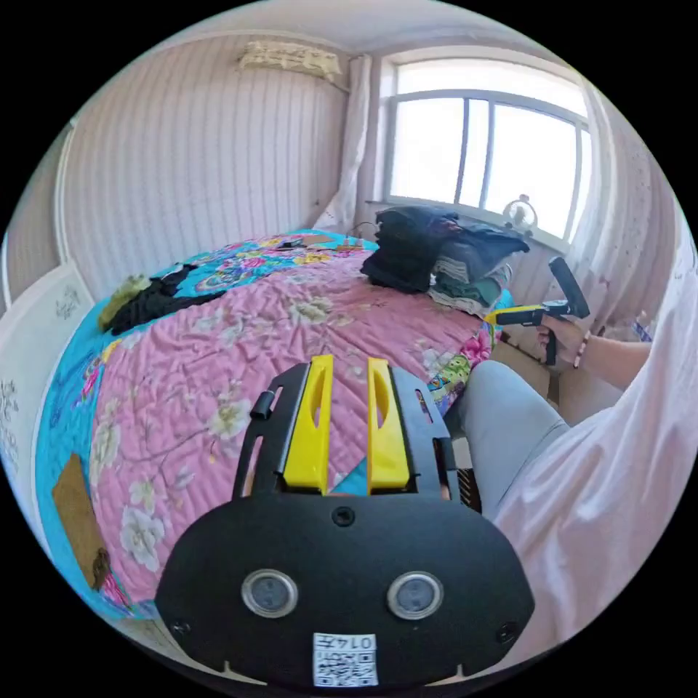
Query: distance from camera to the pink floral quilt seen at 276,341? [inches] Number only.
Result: 23.0
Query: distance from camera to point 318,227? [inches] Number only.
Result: 79.8
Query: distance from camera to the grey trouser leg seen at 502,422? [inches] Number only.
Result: 13.6
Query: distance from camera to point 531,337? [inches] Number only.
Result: 57.0
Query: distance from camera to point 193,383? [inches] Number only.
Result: 17.0
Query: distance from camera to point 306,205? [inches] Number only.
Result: 77.5
